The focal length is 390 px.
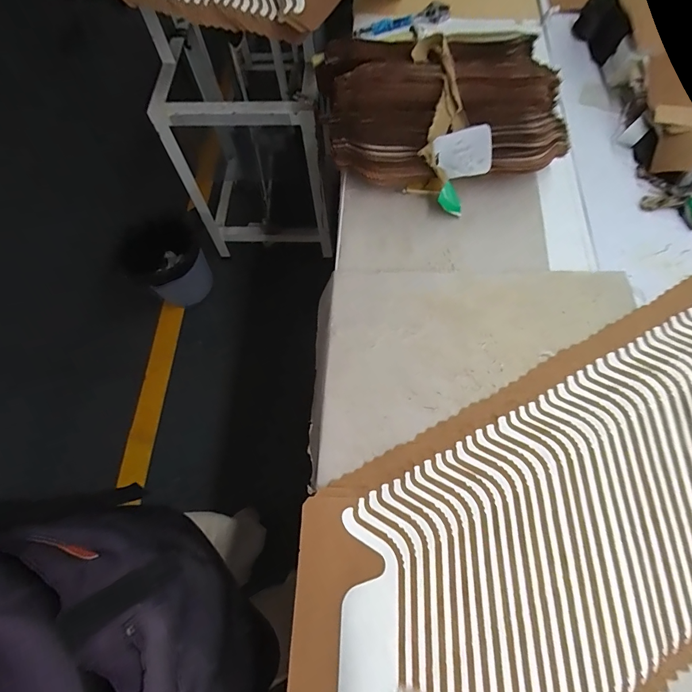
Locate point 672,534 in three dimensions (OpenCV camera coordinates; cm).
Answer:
(43.1, 24.9, 52.1)

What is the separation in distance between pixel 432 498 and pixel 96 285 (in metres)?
1.579

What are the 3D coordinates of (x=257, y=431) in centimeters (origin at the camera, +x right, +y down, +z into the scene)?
(-33.8, 32.7, 151.2)

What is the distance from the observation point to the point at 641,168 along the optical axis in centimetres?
77.0

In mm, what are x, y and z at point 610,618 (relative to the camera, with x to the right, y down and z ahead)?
(327, 337, 488)

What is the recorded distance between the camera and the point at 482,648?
47.4 centimetres

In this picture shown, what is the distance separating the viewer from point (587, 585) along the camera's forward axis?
1.645ft

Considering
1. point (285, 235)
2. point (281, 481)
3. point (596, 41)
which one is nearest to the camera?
point (596, 41)

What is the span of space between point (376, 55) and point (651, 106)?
553 mm

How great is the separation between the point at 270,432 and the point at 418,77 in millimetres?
1202

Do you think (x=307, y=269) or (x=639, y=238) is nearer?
(x=639, y=238)

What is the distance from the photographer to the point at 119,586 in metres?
0.407

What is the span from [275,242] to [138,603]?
1.299m

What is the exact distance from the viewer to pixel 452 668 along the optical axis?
1.524 ft

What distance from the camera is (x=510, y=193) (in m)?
0.745

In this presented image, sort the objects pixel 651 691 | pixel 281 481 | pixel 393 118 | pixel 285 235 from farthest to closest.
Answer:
pixel 285 235, pixel 281 481, pixel 393 118, pixel 651 691

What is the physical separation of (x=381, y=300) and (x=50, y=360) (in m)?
1.497

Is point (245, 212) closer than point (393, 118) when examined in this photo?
No

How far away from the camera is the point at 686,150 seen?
736 mm

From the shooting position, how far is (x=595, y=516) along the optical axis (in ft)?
1.737

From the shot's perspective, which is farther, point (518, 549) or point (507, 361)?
point (507, 361)

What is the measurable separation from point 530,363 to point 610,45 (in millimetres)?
789

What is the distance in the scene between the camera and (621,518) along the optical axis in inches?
20.91
